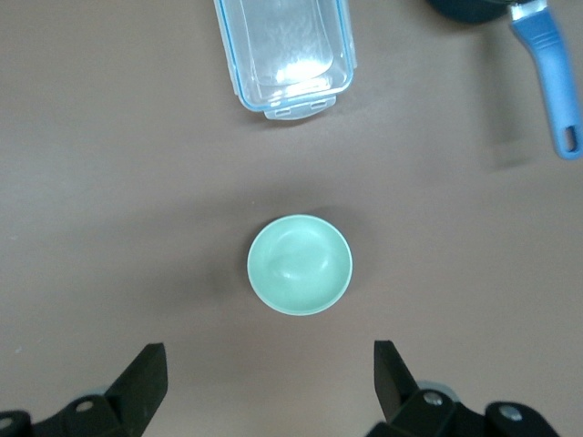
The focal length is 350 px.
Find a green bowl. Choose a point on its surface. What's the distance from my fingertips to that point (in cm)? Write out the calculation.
Where the fingertips would meet: at (270, 348), depth ≈ 16.4 cm
Green bowl: at (301, 259), depth ≈ 49.0 cm
Forward = object depth − fingertip depth = 49.0 − 16.4 = 32.6 cm
Right of the fingertips ≈ 2.1 cm
Down from the fingertips ≈ -0.6 cm
Total distance = √(forward² + right² + down²) = √(32.6² + 2.1² + (-0.6)²) = 32.7 cm
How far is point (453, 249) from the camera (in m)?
0.493
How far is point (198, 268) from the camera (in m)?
0.501
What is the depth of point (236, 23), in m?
0.389
